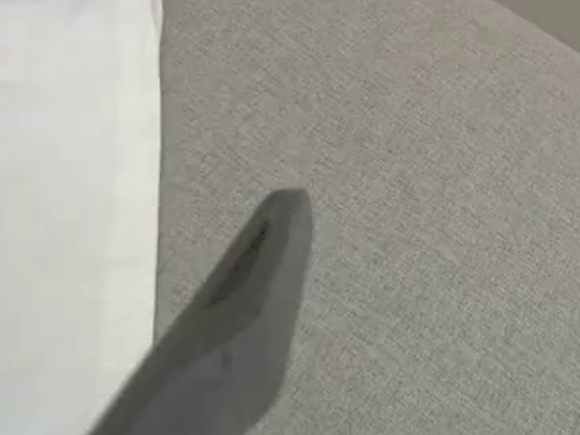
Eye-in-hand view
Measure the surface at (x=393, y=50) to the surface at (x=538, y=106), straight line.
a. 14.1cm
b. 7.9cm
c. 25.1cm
b
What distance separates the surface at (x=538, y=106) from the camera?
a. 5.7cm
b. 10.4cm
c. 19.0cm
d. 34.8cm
d
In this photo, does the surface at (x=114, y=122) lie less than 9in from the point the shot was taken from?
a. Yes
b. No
b
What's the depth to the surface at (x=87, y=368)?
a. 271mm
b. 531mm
a
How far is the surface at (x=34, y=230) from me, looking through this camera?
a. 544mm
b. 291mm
b
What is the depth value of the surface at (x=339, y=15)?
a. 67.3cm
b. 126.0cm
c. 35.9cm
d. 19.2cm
c
